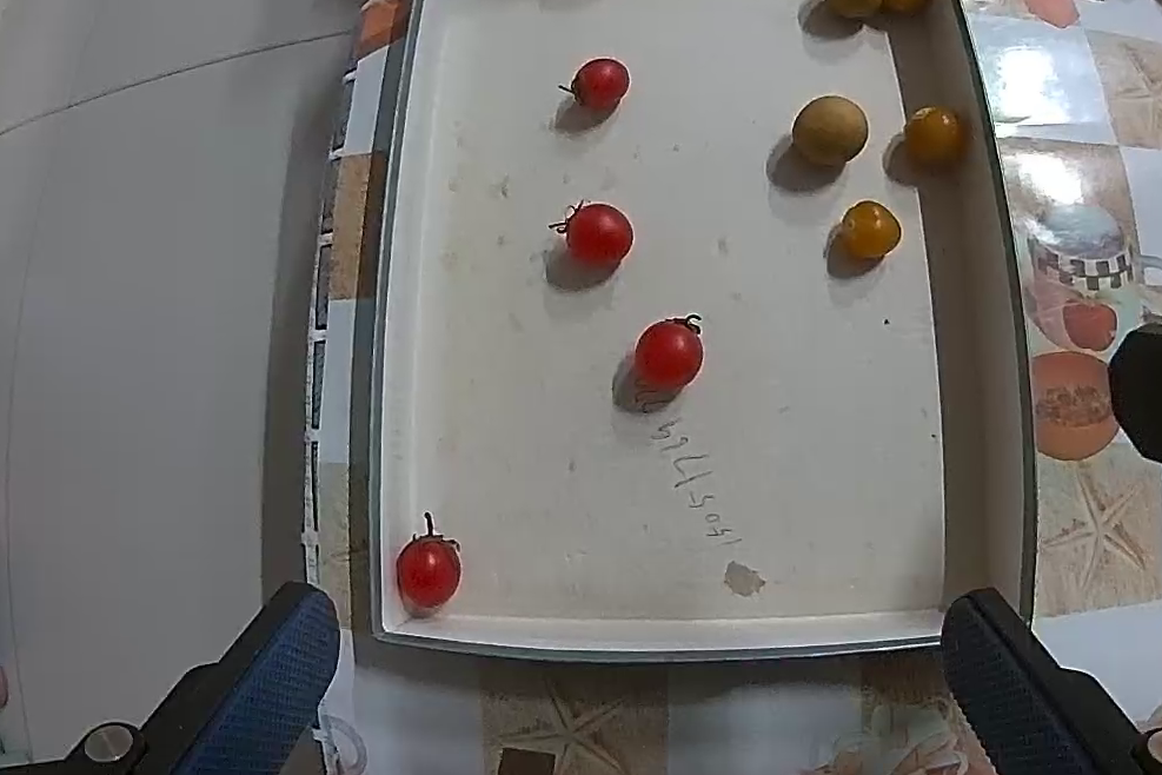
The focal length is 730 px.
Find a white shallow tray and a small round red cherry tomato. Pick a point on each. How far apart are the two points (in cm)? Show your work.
White shallow tray: pixel (841, 471), depth ~ 23.8 cm
Small round red cherry tomato: pixel (671, 349), depth ~ 23.1 cm
Gap in the image plane ~ 7.1 cm
Depth gap = 23.8 - 23.1 = 0.7 cm
Distance = sqrt(gap in the image plane**2 + depth gap**2) = sqrt(7.1**2 + 0.7**2) = 7.1 cm
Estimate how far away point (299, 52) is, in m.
0.929
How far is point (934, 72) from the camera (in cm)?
25.5
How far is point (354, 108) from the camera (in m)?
0.278
